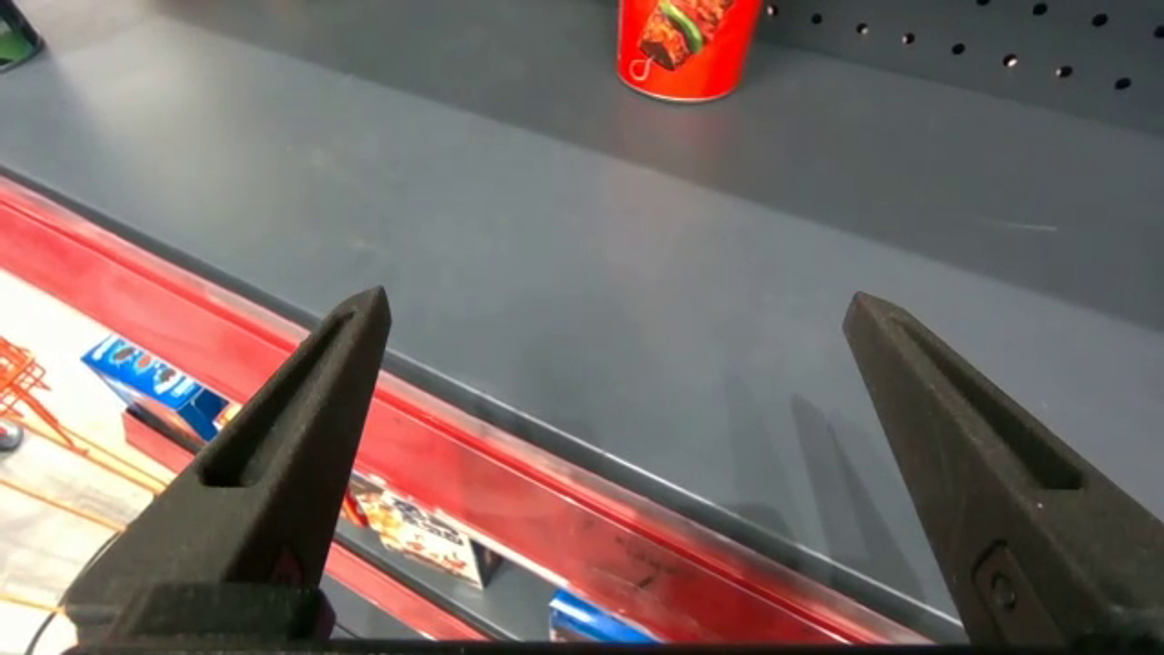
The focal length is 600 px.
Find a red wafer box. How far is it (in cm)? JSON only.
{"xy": [684, 37], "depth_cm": 26.7}
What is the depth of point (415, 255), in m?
0.217
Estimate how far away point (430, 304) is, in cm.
20.3
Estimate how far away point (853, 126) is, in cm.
26.9
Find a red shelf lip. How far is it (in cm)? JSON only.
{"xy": [641, 561], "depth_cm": 16.4}
